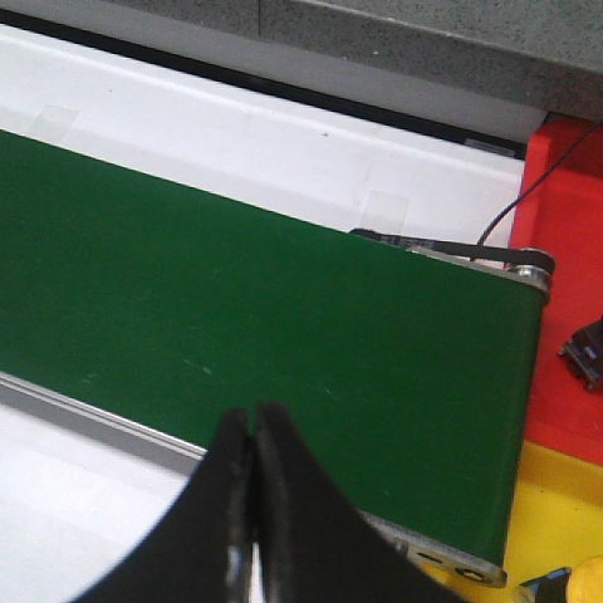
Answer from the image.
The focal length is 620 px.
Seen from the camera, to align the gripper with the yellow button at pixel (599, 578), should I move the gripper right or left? Right
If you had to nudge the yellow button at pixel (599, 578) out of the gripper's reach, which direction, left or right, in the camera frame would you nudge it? Right
